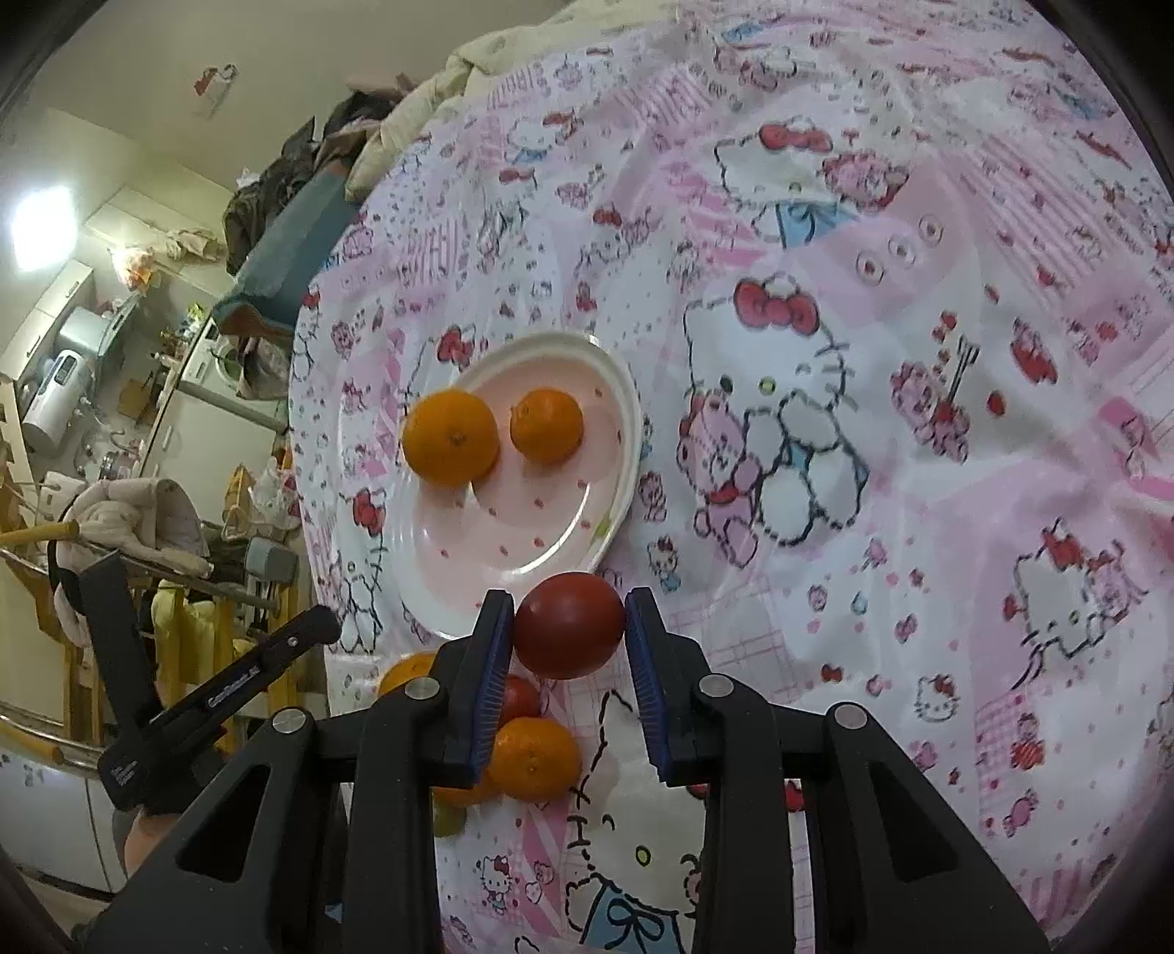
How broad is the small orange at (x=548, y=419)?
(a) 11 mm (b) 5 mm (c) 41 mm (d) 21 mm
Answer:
c
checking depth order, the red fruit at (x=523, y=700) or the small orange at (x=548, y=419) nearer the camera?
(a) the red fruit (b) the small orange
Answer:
a
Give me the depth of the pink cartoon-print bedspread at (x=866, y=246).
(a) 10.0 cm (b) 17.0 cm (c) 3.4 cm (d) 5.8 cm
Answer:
b
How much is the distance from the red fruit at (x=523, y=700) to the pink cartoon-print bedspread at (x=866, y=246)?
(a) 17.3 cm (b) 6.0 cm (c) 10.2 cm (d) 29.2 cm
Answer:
d
